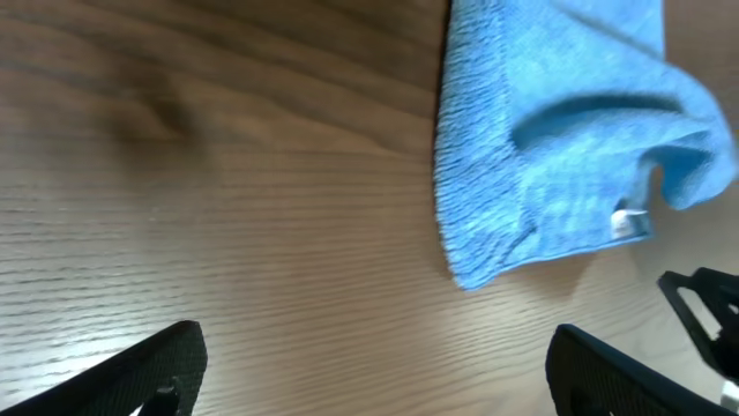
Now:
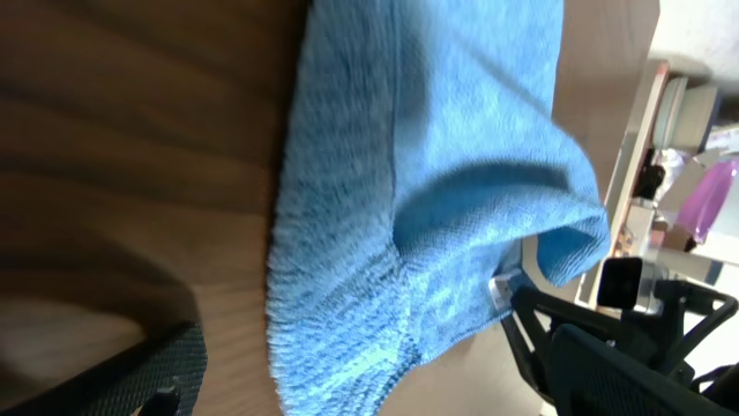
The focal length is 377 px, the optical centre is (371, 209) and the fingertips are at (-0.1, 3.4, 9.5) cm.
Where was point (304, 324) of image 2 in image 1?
[456, 180]
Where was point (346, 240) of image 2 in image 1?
[479, 130]
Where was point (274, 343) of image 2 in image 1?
[438, 195]
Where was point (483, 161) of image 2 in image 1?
[587, 92]
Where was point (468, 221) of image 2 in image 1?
[568, 130]
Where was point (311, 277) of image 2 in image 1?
[459, 150]
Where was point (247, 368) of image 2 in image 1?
[424, 212]
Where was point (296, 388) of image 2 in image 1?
[452, 224]
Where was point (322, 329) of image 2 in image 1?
[467, 185]
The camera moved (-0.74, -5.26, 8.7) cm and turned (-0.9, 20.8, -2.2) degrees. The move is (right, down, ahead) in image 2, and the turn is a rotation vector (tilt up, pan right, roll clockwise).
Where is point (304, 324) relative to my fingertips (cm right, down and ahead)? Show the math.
In image 1: (456, 180)
Lens distortion: small
With the camera's turn undone = (456, 180) rotated by (0.9, -20.8, 2.2) degrees = (319, 175)
Disparity in y = 175 − 324 = -149 px
Pixels from centre = 175 − 209 = -34 px
Depth = (focal length × move down − pixels from centre × move ahead) / disparity = (377 × (-5.26) − (-34) × 8.7) / (-149) = (-1983.02 − (-295.8)) / (-149) = -1687.22 / (-149) = 11.3 cm
Right of the camera = (x − centre x) × depth / focal length = (304 − 371) × 11.3 / 377 = -2.0 cm
Down from the camera = (y − centre y) × depth / focal length = (324 − 209) × 11.3 / 377 = 3.4 cm
From the fingertips = (right, down, depth) − fingertips = (-2.0, 3.4, 11.3) − (-0.1, 3.4, 9.5) = (-1.9, 0.0, 1.8) cm
Is that point where the fingertips would close? no
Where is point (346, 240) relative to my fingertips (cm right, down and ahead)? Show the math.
In image 1: (479, 130)
Lens distortion: small
With the camera's turn undone = (479, 130) rotated by (0.9, -20.8, 2.2) degrees = (342, 128)
Disparity in y = 128 − 240 = -112 px
Pixels from centre = 128 − 209 = -81 px
Depth = (focal length × move down − pixels from centre × move ahead) / disparity = (377 × (-5.26) − (-81) × 8.7) / (-112) = (-1983.02 − (-704.7)) / (-112) = -1278.32 / (-112) = 11.4 cm
Right of the camera = (x − centre x) × depth / focal length = (346 − 371) × 11.4 / 377 = -0.8 cm
Down from the camera = (y − centre y) × depth / focal length = (240 − 209) × 11.4 / 377 = 0.9 cm
From the fingertips = (right, down, depth) − fingertips = (-0.8, 0.9, 11.4) − (-0.1, 3.4, 9.5) = (-0.7, -2.5, 1.9) cm
Is that point where the fingertips would close? no
